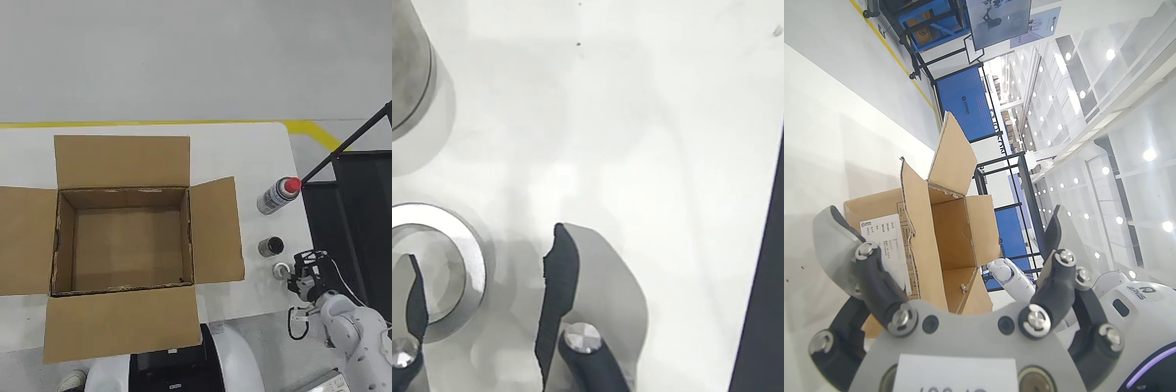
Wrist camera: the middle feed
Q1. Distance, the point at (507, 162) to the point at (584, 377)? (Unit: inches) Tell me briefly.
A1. distance from the point at (507, 162) to the point at (584, 377) is roughly 3.2 in

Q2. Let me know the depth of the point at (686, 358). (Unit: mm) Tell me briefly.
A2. Seen from the camera, the point at (686, 358) lies at a depth of 141 mm.

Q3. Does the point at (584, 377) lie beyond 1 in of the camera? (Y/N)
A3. Y

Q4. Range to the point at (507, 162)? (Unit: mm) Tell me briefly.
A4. The camera sees the point at (507, 162) at a depth of 134 mm.

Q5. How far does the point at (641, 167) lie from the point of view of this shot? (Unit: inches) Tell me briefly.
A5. Looking through the camera, the point at (641, 167) is about 5.6 in away.

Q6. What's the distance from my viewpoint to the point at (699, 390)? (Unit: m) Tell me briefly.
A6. From the lens, the point at (699, 390) is about 0.141 m away.

